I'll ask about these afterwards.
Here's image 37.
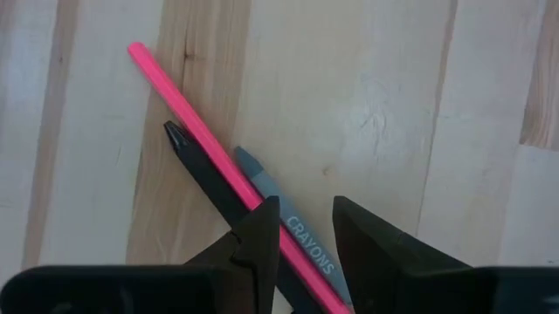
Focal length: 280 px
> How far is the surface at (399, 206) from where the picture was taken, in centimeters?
13.5
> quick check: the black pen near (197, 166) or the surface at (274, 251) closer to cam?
surface at (274, 251)
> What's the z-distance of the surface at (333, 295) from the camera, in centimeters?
12.7
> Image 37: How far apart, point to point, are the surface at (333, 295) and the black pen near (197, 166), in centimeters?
8.4
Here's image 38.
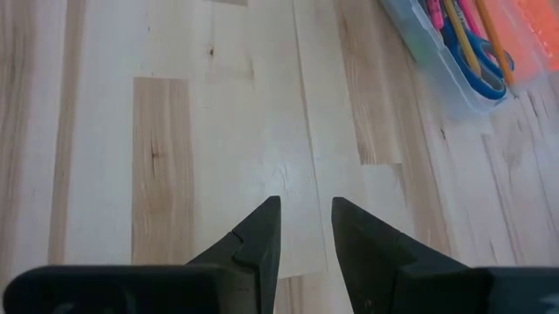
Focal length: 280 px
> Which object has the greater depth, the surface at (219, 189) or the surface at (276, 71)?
surface at (276, 71)
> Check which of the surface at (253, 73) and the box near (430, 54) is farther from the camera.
box near (430, 54)
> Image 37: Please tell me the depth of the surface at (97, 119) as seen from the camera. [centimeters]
12.4
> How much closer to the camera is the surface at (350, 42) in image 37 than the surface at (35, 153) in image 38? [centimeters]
4.4
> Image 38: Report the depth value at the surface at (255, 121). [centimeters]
22.3
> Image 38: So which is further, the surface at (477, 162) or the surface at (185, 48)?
surface at (477, 162)
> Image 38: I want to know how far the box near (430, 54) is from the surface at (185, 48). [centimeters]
22.7
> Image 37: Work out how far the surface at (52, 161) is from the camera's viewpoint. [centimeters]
12.3
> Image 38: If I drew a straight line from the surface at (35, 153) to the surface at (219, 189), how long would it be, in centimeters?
11.5
